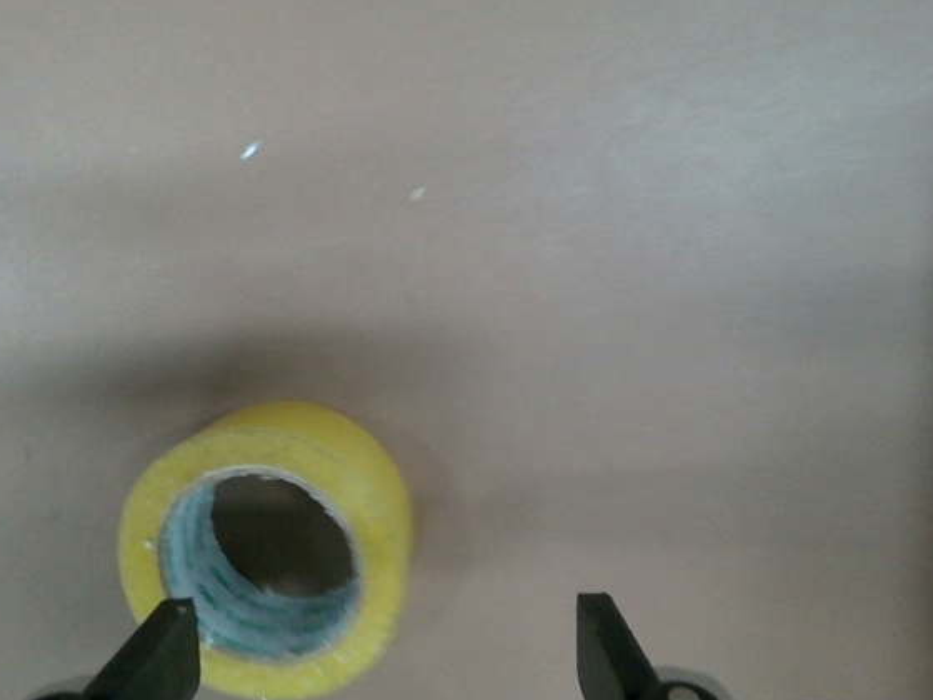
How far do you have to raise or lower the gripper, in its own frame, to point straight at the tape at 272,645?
down: 55 millimetres
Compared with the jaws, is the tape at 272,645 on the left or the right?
left
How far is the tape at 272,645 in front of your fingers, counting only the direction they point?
79 millimetres
